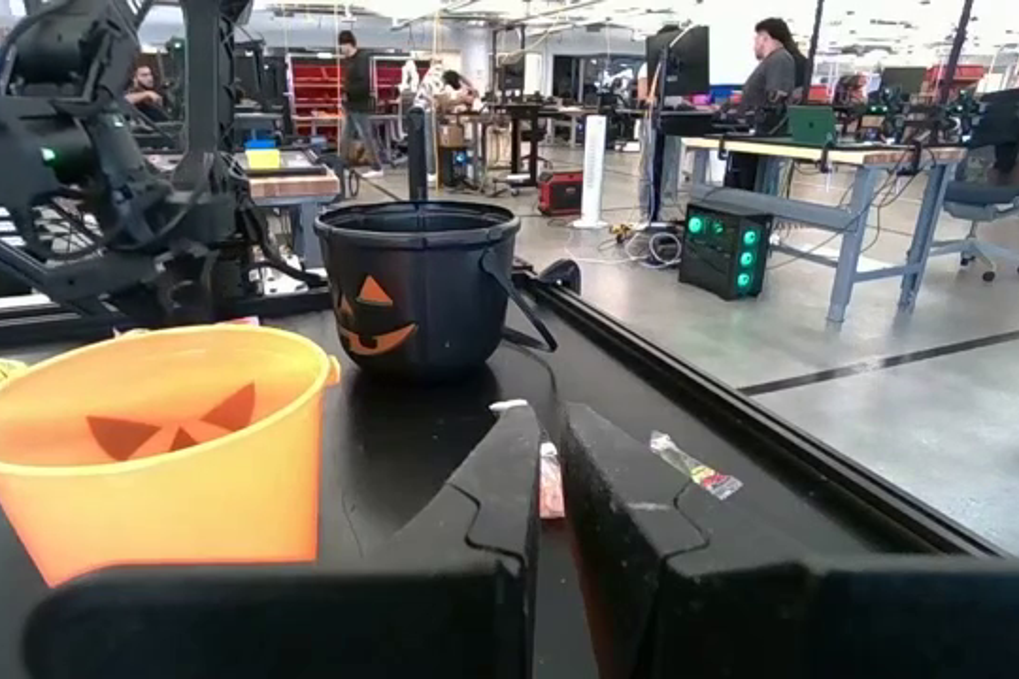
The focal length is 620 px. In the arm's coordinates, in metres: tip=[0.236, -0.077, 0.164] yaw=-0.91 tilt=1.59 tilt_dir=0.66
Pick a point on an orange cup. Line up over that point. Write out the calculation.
Orange cup: at (134, 498)
Where the gripper would land: below the image
Gap right in the image: about -0.133 m
Gap up in the image: about 0.085 m
Image right, in the arm's axes = (cos(yaw), sin(yaw)) = (cos(-0.91), sin(-0.91)) = (0.614, -0.790)
Image up, in the arm's axes = (-sin(yaw), cos(yaw)) = (0.790, 0.614)
Move = gap right * image right + gap up * image up = -0.133 * (0.614, -0.790) + 0.085 * (0.790, 0.614) = (-0.015, 0.157) m
New position = tip + move = (0.236, -0.077) + (-0.015, 0.157) = (0.221, 0.080) m
Length of the move = sqrt((-0.015)^2 + 0.157^2) = 0.158 m
Lined up to begin with (within 0.02 m)? 0.158 >= 0.02, so no
